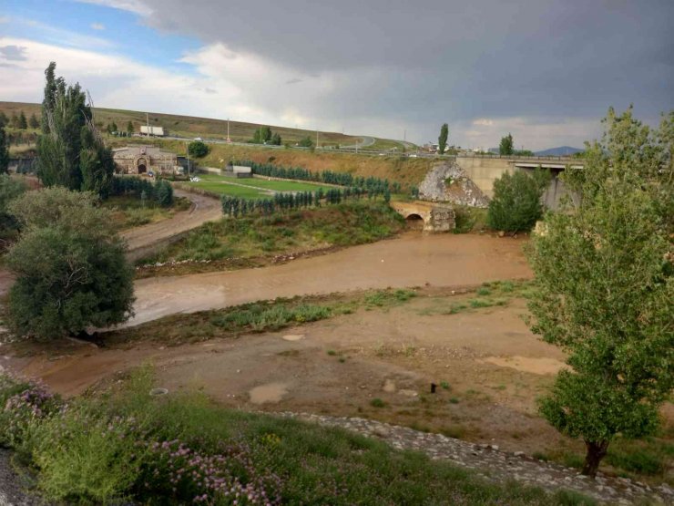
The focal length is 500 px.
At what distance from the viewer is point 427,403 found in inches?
634

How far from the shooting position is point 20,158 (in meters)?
65.4

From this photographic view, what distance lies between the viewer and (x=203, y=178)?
6906 cm

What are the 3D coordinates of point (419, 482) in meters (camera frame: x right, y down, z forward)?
(1.42, 3.94, 8.60)

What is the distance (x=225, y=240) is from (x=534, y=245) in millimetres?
31921

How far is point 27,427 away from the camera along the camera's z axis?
7.05m

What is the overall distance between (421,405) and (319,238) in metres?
29.9

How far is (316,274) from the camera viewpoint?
120 feet

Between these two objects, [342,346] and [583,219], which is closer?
[583,219]

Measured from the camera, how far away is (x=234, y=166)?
2960 inches

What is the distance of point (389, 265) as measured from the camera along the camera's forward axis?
39781mm

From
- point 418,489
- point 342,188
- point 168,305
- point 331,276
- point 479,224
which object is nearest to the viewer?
point 418,489

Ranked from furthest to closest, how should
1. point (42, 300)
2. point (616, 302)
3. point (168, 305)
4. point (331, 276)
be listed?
point (331, 276) → point (168, 305) → point (42, 300) → point (616, 302)

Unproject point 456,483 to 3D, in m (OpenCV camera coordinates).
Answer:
(2.12, 4.07, 8.85)

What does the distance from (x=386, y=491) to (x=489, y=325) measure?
57.8 ft

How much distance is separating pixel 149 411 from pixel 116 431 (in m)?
1.45

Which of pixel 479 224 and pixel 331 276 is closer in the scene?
pixel 331 276

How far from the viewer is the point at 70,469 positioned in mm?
5383

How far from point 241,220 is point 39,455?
122 feet

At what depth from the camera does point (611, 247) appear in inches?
393

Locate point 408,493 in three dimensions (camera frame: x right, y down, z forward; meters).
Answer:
(1.12, 3.78, 7.88)

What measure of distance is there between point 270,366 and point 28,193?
1724 centimetres

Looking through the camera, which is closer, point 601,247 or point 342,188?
point 601,247
